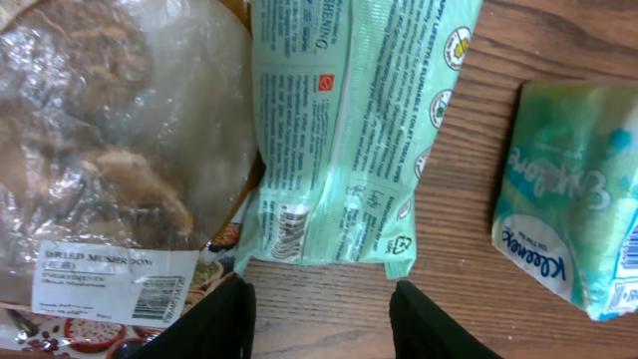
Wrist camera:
1. How far do I need to slide sideways to line up with the teal packet at x=563, y=229?
right 3.4 inches
2. Estimate the vertical offset, in the gripper's frame, from the end-effector axis to the teal packet at x=563, y=229.
up 0.3 inches
3. How far forward of the tool tip is the teal packet at x=563, y=229, along the tool axis?
approx. 0.9 inches
